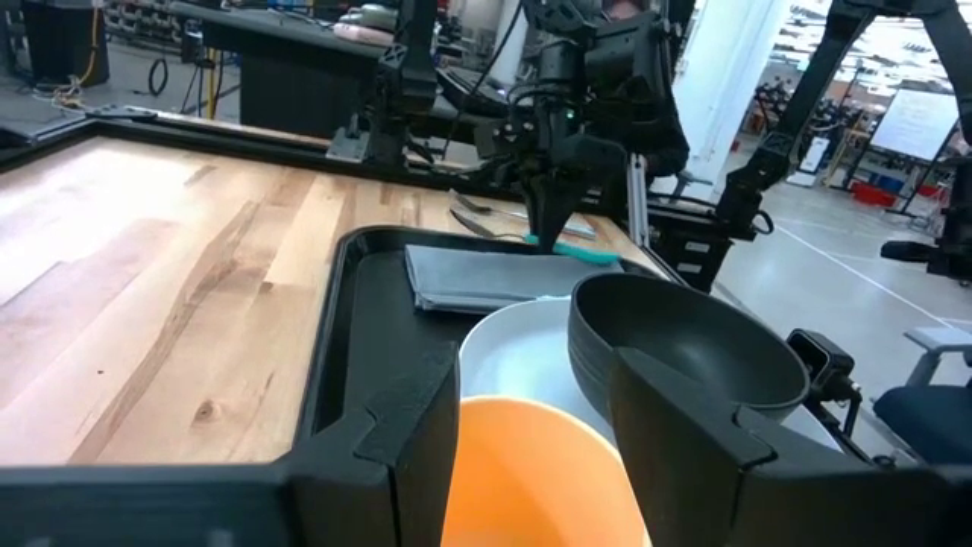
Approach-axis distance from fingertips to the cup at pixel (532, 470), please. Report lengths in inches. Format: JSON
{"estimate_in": 3.1}

